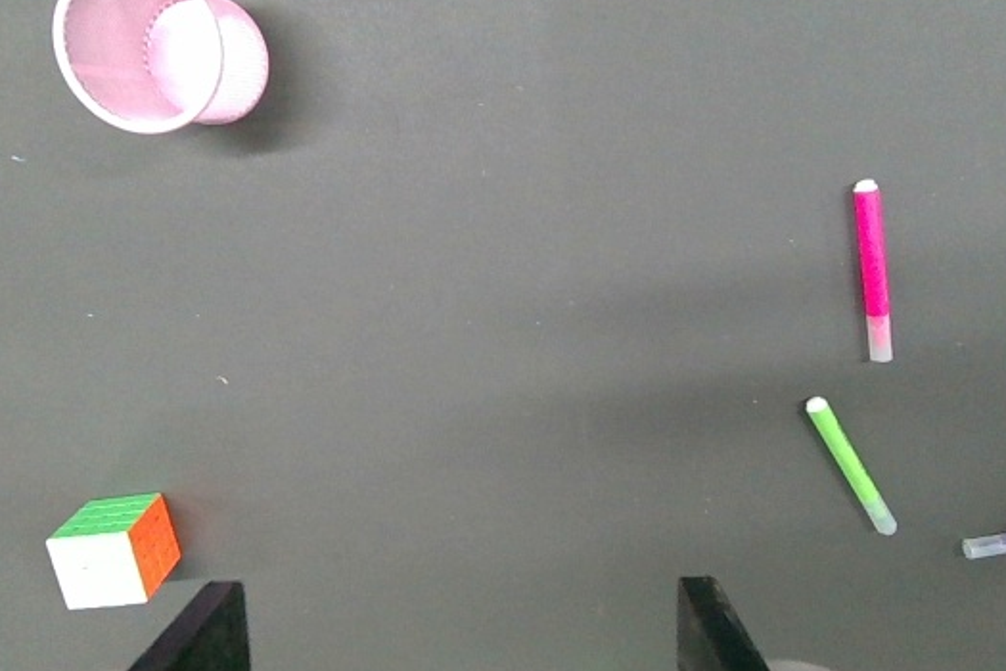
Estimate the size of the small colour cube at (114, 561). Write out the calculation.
True size ≈ 8.4 cm
Edges: (106, 498), (120, 605)
Size in pixels = √((120 - 106)² + (605 - 498)²) = 108 px
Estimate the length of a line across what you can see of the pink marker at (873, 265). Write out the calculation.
True size ≈ 13.4 cm
Edges: (866, 180), (882, 362)
Size in pixels = √((882 - 866)² + (362 - 180)²) = 183 px
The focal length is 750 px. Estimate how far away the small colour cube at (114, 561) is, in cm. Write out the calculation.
Distance = focal length × true size / size in pixels = 750 × 8.4 / 108 = 58.3 cm
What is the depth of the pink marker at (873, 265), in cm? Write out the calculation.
Distance = focal length × true size / size in pixels = 750 × 13.4 / 183 = 54.9 cm
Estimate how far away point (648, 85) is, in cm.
49.5
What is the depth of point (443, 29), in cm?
48.6
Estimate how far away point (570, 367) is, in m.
0.554
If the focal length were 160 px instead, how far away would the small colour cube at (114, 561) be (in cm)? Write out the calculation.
Distance = focal length × true size / size in pixels = 160 × 8.4 / 108 = 12.4 cm
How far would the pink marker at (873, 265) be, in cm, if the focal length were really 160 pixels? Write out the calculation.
Distance = focal length × true size / size in pixels = 160 × 13.4 / 183 = 11.7 cm
